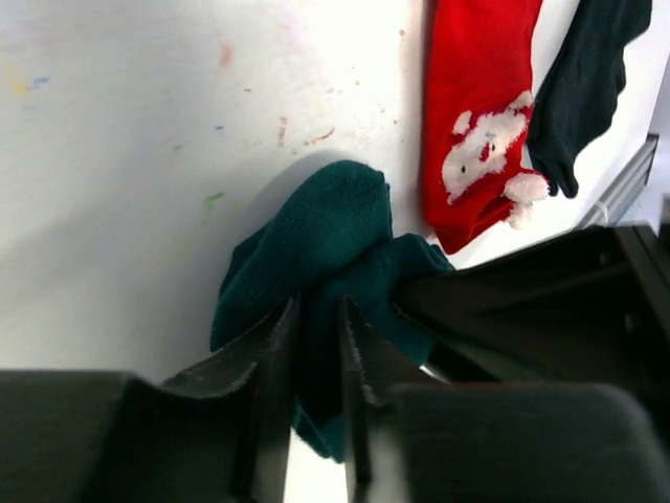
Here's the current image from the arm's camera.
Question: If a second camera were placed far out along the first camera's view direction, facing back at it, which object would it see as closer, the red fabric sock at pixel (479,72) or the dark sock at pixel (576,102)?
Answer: the dark sock

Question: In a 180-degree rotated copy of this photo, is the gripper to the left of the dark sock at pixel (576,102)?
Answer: no

